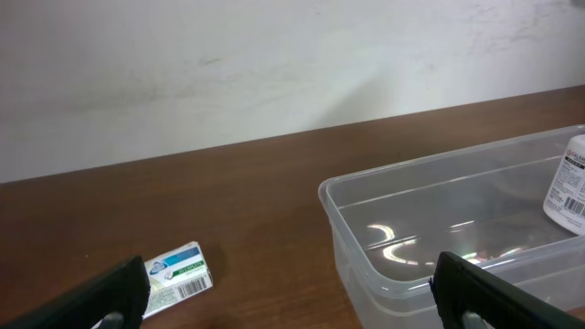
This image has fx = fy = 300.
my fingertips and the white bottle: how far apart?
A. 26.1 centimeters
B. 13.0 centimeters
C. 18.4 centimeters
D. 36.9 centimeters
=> D
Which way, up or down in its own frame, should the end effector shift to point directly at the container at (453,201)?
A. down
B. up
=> A
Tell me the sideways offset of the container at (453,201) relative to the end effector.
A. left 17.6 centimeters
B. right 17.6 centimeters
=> B
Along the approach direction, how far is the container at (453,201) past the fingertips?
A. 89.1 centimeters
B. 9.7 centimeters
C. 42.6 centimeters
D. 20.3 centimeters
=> D
